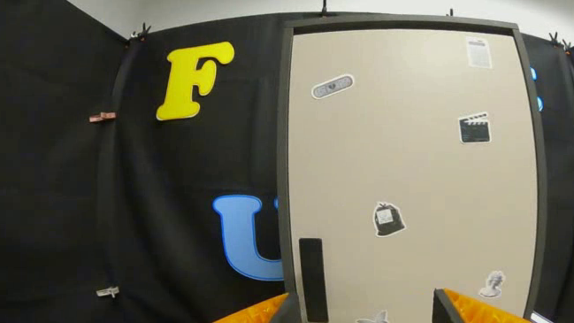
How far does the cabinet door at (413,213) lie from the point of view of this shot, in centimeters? 32.3
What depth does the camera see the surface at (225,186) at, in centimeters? 86.0
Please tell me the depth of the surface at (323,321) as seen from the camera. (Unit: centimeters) 34.6
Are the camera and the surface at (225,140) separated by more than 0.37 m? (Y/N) Y.
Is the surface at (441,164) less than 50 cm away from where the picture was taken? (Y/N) Y.
